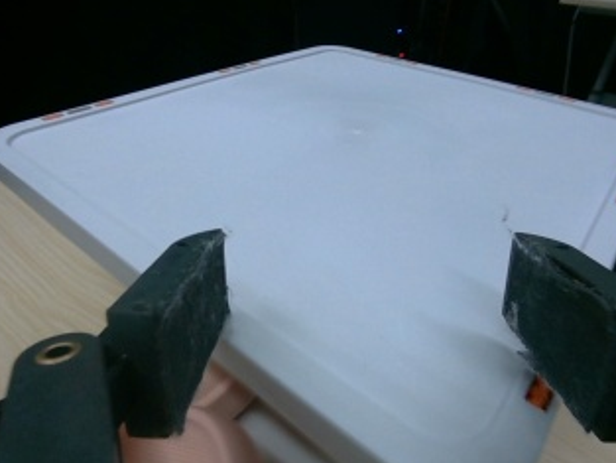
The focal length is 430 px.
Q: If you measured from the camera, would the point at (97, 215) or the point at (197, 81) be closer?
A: The point at (97, 215)
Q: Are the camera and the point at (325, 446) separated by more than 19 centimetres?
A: No
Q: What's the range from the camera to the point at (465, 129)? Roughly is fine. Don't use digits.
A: Twenty-two centimetres
